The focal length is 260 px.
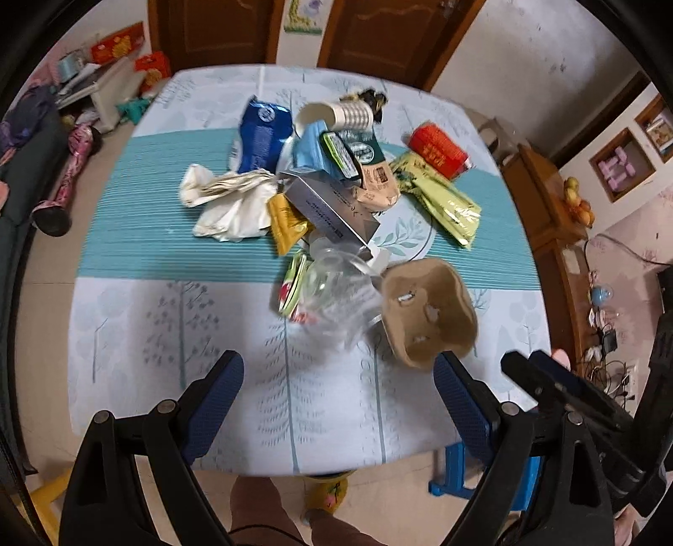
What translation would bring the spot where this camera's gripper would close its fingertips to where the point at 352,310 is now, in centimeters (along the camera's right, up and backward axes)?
(1.5, 1.3, -8.5)

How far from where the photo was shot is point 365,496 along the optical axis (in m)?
0.734

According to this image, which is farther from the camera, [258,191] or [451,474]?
[451,474]

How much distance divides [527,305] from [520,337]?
2.23 inches

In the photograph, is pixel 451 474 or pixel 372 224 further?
pixel 451 474

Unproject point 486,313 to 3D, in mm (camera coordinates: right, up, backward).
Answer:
(196, -38, -293)

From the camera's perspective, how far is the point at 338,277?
0.687 feet

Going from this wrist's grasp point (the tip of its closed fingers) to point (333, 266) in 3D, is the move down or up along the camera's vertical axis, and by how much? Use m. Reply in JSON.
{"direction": "up", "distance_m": 0.049}

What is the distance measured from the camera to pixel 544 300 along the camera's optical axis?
99.7cm

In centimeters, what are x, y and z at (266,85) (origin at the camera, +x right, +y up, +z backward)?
(-12.2, 35.7, -35.2)

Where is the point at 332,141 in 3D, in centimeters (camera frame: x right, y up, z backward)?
(-0.3, 16.4, -26.6)

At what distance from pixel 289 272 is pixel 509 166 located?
141.0cm

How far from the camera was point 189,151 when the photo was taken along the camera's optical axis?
275 mm

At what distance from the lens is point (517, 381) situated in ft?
0.433

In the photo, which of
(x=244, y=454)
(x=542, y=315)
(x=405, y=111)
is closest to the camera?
(x=244, y=454)

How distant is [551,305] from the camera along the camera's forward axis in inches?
37.33

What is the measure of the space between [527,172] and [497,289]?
111.4 centimetres

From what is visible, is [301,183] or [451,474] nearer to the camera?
[301,183]

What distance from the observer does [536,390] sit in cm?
11.6

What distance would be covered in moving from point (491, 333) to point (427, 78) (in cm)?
210.5

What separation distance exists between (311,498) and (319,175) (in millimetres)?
967

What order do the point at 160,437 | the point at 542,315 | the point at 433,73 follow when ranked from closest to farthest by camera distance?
the point at 160,437, the point at 542,315, the point at 433,73

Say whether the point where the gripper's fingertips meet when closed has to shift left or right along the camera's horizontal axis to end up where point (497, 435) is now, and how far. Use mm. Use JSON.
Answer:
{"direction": "right", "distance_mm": 53}

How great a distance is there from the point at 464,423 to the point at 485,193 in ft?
1.375

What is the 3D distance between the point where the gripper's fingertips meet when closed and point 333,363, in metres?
0.112

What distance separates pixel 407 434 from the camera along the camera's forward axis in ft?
0.739

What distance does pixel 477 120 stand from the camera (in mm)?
1720
